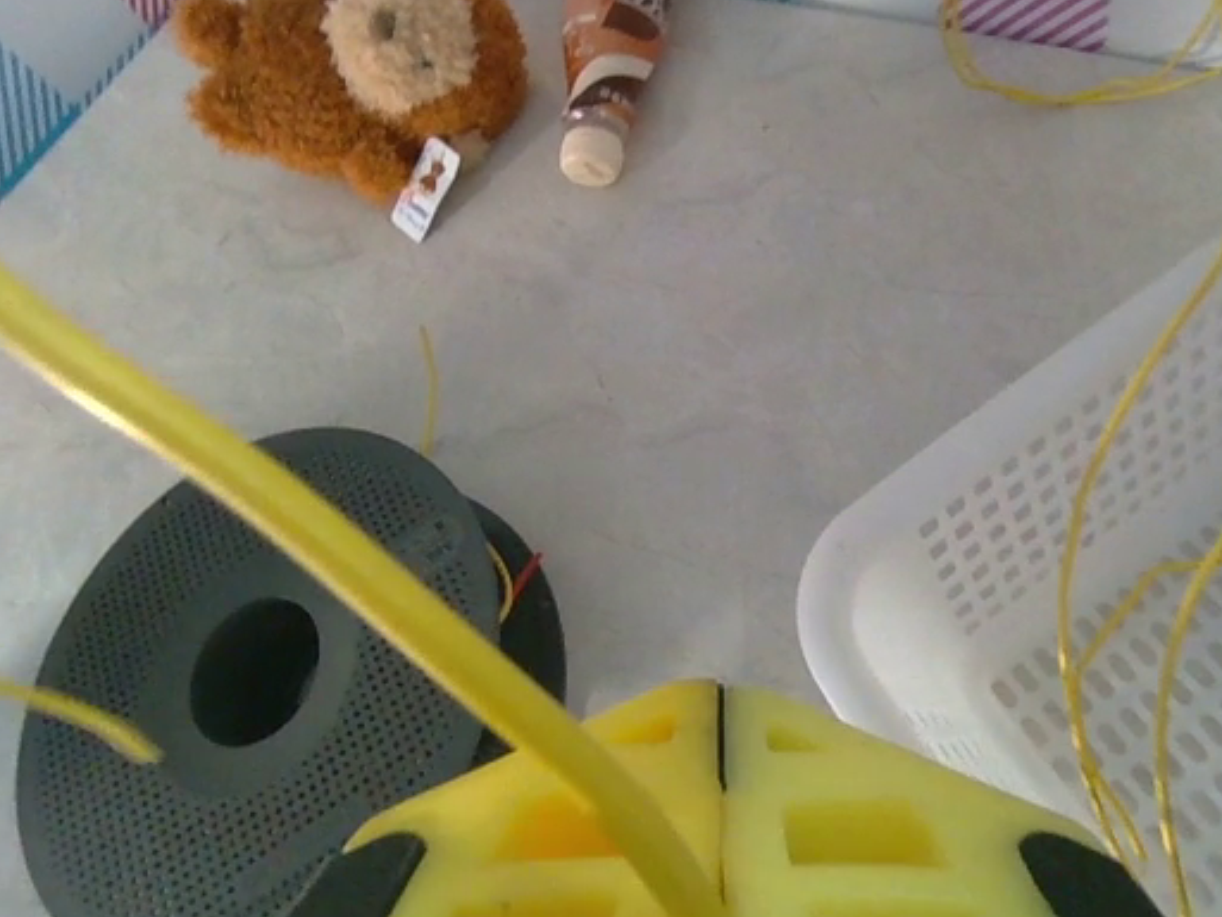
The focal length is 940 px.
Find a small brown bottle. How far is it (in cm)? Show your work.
Location: (613, 13)
Endpoints: (562, 34), (661, 52)
Size in pixels = sqrt((661 - 562)**2 + (52 - 34)**2) = 101 px
Actual size ~ 5.4 cm
Depth = focal length * actual size / size in pixels = 940 * 5.4 / 101 = 50.3 cm
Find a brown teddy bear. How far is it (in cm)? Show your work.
Location: (351, 60)
Endpoints: (180, 1), (513, 119)
Size in pixels = sqrt((513 - 180)**2 + (119 - 1)**2) = 353 px
Actual size ~ 18.9 cm
Depth = focal length * actual size / size in pixels = 940 * 18.9 / 353 = 50.3 cm
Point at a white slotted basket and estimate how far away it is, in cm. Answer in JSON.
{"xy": [1006, 549], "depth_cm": 31.1}
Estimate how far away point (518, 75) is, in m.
0.53
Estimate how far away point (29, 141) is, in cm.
70.4
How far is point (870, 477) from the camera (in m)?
0.39
